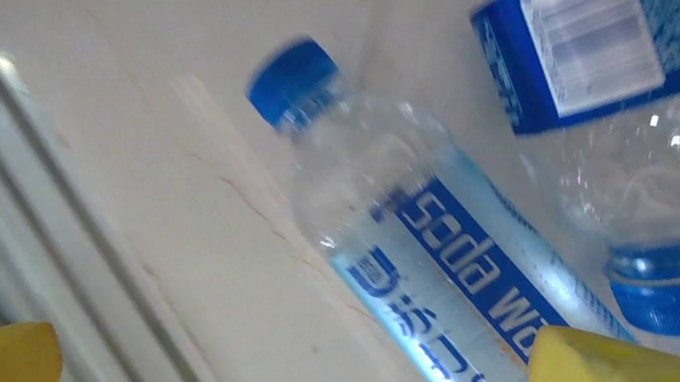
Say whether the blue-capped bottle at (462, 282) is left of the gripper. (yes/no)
No

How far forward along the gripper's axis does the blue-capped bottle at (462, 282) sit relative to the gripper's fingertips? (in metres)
0.039

